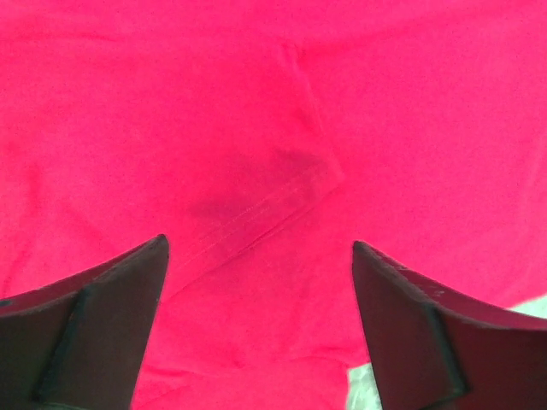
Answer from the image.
the point at (234, 182) depth (from camera) = 24.2 cm
the point at (238, 31) or the point at (306, 208) nearer camera = The point at (238, 31)
camera-to-point at (138, 383) distance = 25.5 cm
the point at (239, 18) distance to camera = 22.0 cm
